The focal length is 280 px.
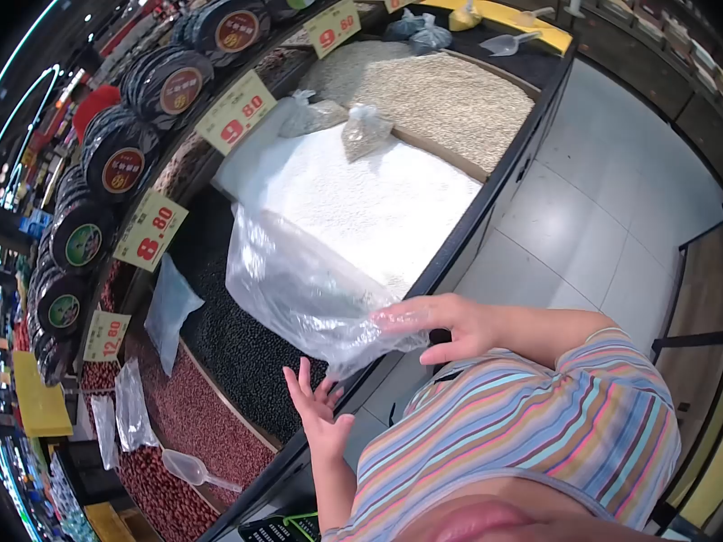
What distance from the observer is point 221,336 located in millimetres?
622

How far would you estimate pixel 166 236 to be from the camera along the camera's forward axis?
0.623m

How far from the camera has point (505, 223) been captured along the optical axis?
1281mm

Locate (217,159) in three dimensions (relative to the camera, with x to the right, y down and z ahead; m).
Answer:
(-0.482, -0.378, 0.788)

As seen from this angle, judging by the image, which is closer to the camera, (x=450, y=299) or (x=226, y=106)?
(x=450, y=299)

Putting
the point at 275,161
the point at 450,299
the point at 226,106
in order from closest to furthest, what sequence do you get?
the point at 450,299 < the point at 226,106 < the point at 275,161

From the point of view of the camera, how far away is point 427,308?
0.924 ft

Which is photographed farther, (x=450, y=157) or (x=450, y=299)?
(x=450, y=157)

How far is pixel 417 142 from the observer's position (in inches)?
24.93

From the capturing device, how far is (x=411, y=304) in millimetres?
293

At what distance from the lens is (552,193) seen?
1.265m

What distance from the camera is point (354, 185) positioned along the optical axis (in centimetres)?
63.9

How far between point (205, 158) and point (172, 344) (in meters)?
0.612

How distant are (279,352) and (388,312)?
1.233 feet

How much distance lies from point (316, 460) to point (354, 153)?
2.054 feet

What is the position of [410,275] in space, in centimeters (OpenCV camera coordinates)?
(10.4, 1.0, 58.2)

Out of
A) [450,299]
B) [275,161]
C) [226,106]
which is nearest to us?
[450,299]

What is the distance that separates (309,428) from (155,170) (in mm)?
657

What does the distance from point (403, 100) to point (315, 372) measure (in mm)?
681

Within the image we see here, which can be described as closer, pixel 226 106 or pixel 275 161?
pixel 226 106

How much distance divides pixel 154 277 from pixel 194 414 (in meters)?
0.464

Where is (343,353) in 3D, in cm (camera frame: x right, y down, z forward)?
(-2.1, 9.2, 30.1)

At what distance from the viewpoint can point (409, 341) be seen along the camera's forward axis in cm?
35.3
